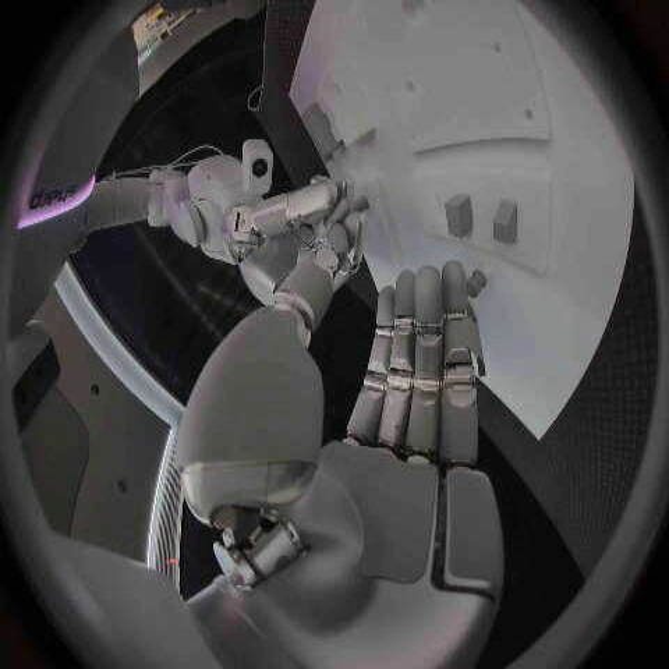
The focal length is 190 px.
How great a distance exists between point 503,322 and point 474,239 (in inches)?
2.85

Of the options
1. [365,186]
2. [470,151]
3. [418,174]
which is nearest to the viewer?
[470,151]

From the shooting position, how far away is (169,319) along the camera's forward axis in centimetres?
80.2

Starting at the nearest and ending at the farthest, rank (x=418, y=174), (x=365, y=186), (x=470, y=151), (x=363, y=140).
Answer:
(x=470, y=151) < (x=418, y=174) < (x=363, y=140) < (x=365, y=186)

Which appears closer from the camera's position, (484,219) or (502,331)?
(484,219)

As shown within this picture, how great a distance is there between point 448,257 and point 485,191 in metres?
0.082

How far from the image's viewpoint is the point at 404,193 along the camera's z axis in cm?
16.6

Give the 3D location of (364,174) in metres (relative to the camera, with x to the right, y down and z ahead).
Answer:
(0.036, -0.164, 0.208)

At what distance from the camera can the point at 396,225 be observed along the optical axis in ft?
0.696

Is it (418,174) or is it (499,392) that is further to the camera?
(499,392)

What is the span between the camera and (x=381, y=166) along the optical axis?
0.173 m

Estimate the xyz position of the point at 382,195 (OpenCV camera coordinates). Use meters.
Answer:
(0.055, -0.134, 0.200)

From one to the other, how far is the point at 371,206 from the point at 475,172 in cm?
16.4

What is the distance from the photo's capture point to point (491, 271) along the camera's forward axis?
0.121m

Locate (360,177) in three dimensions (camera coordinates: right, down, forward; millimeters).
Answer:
(32, -170, 220)

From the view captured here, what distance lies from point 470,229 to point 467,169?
36 mm

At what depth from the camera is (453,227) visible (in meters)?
0.111

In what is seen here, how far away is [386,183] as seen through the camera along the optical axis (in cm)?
18.1

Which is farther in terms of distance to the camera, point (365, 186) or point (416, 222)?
point (365, 186)

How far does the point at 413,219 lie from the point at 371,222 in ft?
0.291

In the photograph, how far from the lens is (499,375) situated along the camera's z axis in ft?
0.551

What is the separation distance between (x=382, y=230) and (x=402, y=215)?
0.054 metres

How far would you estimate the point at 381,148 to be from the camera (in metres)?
0.155
